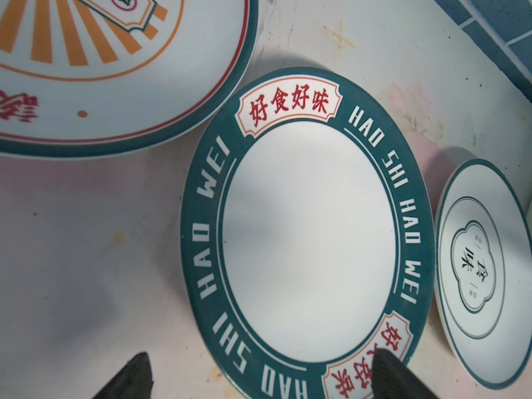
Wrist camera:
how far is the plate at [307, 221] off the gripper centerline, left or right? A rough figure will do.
Best guess: 0.03 metres right.
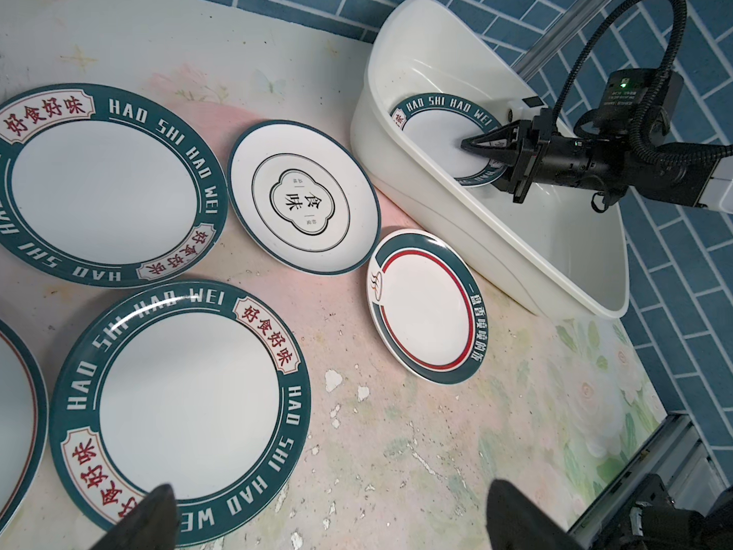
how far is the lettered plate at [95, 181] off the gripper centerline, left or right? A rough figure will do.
Best guess: 0.20 metres left.
